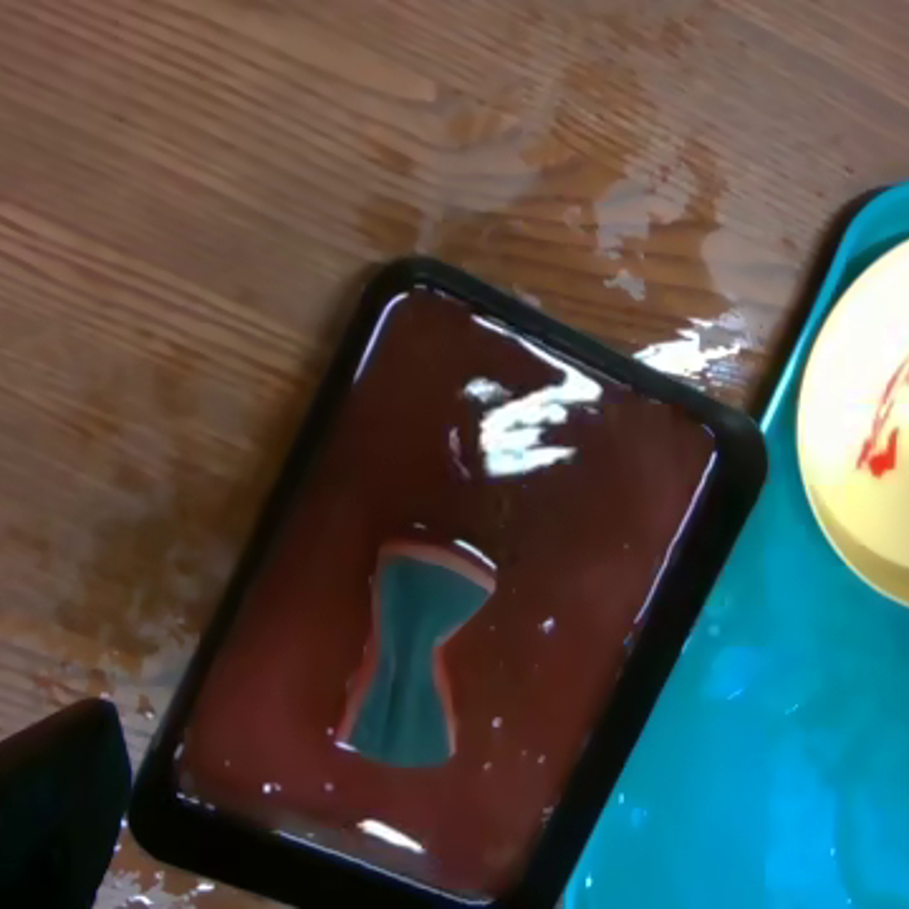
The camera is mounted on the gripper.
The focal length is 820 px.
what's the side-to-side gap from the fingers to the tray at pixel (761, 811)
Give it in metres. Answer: right 0.118 m
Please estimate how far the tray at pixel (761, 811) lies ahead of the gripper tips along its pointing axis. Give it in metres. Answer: roughly 0.219 m
